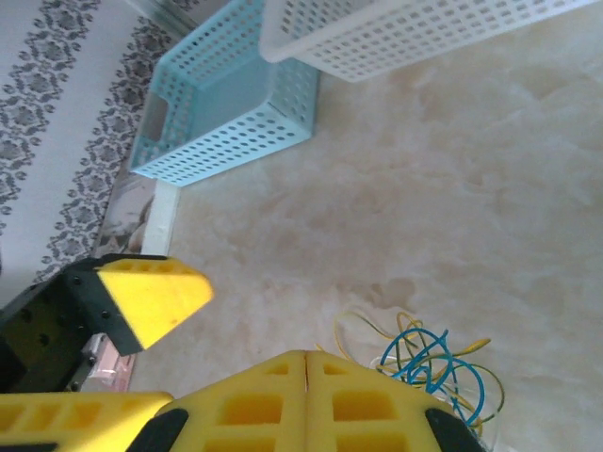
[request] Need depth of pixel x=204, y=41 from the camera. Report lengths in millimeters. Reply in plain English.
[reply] Pixel x=204, y=41 appears at a camera distance of 549 mm.
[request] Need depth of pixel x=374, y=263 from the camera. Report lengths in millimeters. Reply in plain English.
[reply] Pixel x=374, y=263 appears at a camera distance of 321 mm.
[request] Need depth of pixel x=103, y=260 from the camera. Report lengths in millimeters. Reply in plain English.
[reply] Pixel x=103, y=260 appears at a camera distance of 221 mm.
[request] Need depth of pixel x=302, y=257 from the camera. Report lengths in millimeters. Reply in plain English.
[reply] Pixel x=302, y=257 appears at a camera distance of 376 mm.
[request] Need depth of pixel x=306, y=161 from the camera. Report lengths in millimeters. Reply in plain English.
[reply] Pixel x=306, y=161 appears at a camera distance of 417 mm.
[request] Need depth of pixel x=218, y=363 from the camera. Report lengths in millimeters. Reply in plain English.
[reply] Pixel x=218, y=363 appears at a camera distance of 409 mm.
